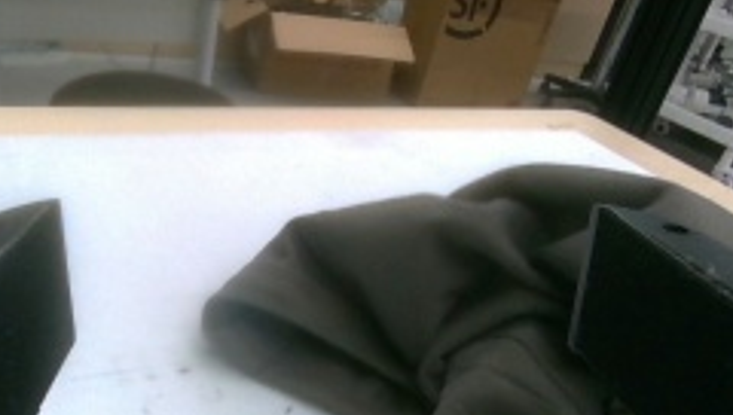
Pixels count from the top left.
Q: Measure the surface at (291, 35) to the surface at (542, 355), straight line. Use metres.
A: Approximately 2.11 meters
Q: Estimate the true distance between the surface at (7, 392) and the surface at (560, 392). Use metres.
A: Approximately 0.18 meters
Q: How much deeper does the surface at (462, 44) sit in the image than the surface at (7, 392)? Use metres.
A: Approximately 2.49 meters
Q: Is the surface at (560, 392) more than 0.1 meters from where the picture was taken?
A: Yes
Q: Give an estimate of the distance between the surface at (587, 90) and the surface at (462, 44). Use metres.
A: Approximately 0.78 meters
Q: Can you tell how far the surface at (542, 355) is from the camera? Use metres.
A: Approximately 0.22 meters
